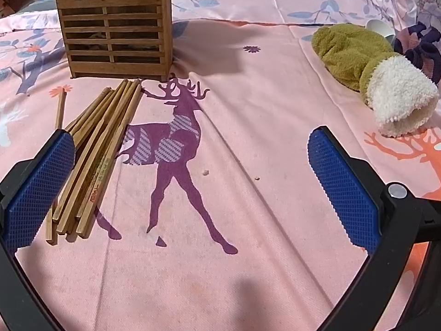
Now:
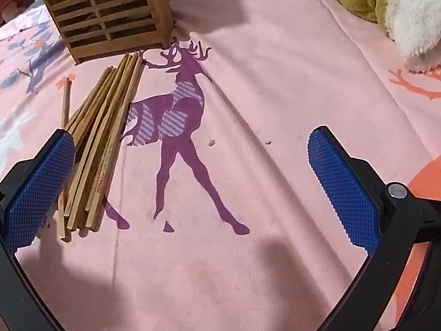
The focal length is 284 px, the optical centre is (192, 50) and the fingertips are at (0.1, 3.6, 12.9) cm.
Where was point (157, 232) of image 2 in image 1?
[149, 246]
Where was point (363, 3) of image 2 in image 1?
[349, 73]
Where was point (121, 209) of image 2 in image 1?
[113, 220]
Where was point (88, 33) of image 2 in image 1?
[92, 51]
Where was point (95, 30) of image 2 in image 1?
[101, 50]
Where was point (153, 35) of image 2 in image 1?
[155, 67]
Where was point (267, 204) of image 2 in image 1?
[255, 229]
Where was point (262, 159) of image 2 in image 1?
[252, 191]
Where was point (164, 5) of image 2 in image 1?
[169, 42]
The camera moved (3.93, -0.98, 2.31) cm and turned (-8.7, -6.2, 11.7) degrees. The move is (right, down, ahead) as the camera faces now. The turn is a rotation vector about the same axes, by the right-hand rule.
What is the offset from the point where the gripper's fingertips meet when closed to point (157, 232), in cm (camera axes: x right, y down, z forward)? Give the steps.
In image 1: (149, 246)
Lens distortion: too large to triangulate
Depth by eye ≈ 16.4 cm
Right of the camera ≈ -2.4 cm
Down from the camera ≈ 12.5 cm
From the fingertips = (right, down, depth) − fingertips = (-2.4, 12.5, 16.4) − (0.1, 3.6, 12.9) = (-2.5, 8.9, 3.5) cm
Between the fingers? no
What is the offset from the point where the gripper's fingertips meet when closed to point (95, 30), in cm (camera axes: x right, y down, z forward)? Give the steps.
In image 1: (101, 50)
Lens distortion: small
Without the rotation = (101, 50) rotated by (8.7, 6.2, -11.7) degrees = (131, 23)
Parallax in x = 131 − 95 = 36 px
Pixels from centre = 131 − 192 = -61 px
Depth = (focal length × move right − pixels from centre × move ahead) / parallax = (284 × 3.93 − (-61) × 2.31) / 36 = (1116.12 − (-140.91)) / 36 = 1257.03 / 36 = 34.9 cm
Right of the camera ≈ -12.4 cm
Down from the camera ≈ -2.5 cm
From the fingertips = (right, down, depth) − fingertips = (-12.4, -2.5, 34.9) − (0.1, 3.6, 12.9) = (-12.5, -6.1, 22.0) cm
Between the fingers? no
